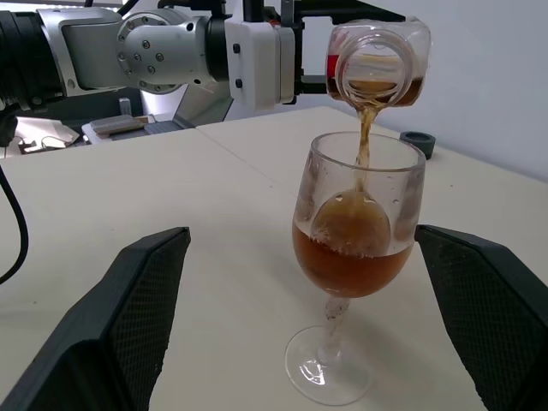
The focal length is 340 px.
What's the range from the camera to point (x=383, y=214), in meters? 0.157 meters.
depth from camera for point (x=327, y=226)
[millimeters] 166 millimeters.
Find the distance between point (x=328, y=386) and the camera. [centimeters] 24.1 centimeters.
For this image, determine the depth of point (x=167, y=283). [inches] 3.2 inches.
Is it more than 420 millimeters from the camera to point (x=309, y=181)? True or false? False.
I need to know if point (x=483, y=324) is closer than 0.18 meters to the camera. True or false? True.
